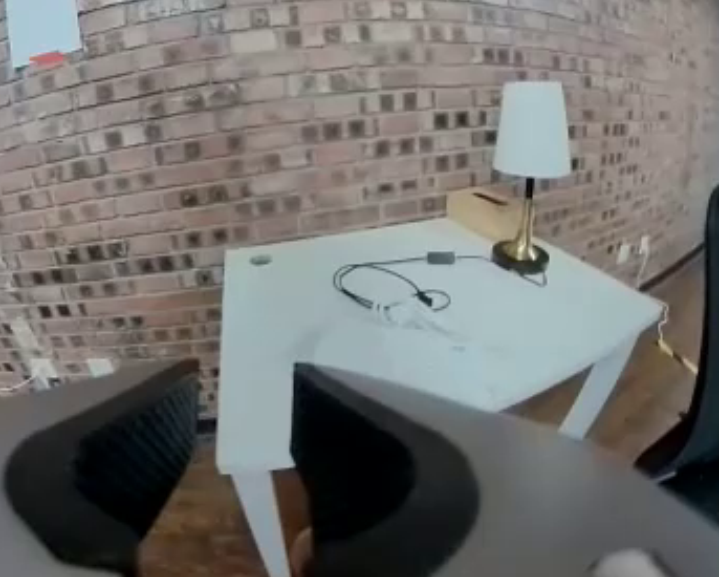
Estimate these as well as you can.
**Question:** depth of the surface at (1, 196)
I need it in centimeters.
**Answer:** Estimated at 46.4 centimeters.

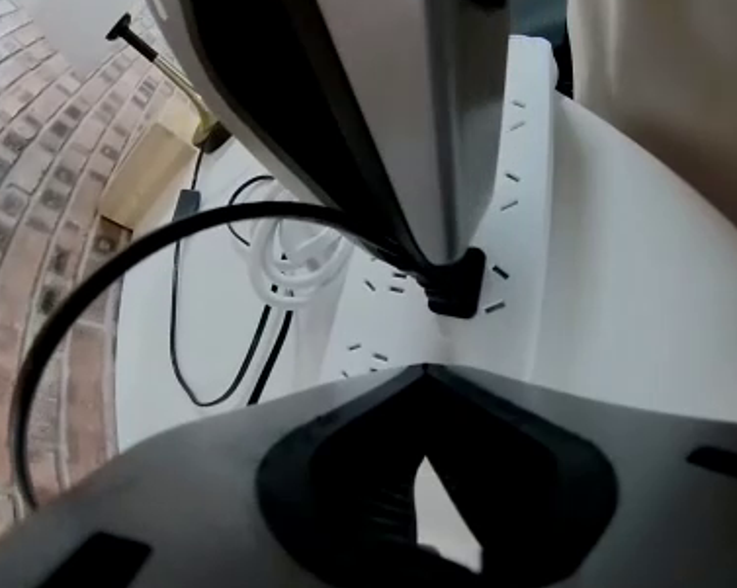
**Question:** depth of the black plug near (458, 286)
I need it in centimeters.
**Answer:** Estimated at 10.5 centimeters.

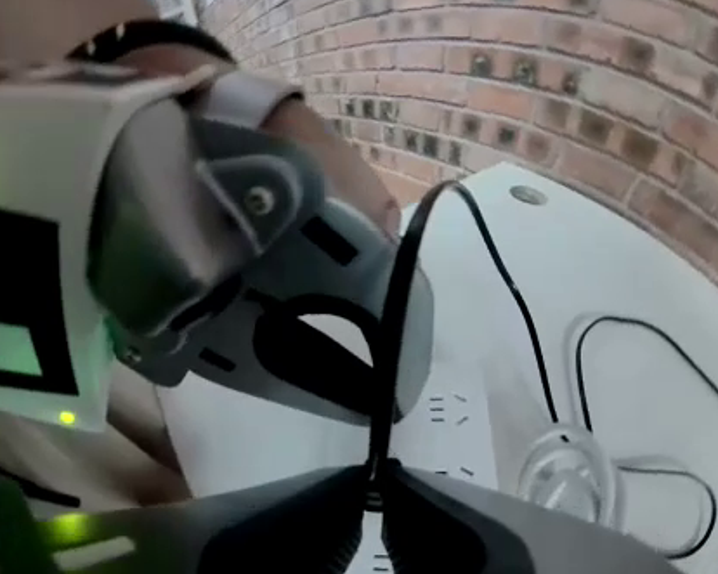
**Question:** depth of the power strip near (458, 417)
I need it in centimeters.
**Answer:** Estimated at 13.6 centimeters.

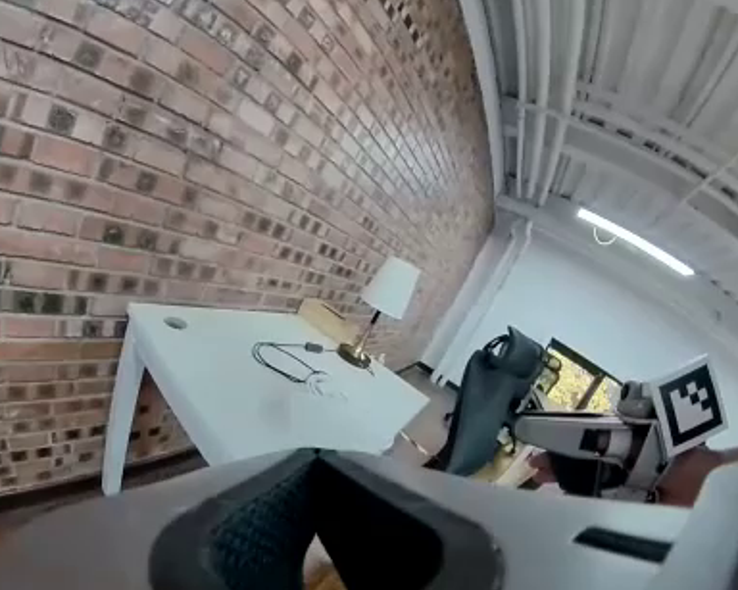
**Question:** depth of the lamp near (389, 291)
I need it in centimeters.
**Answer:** Estimated at 93.2 centimeters.

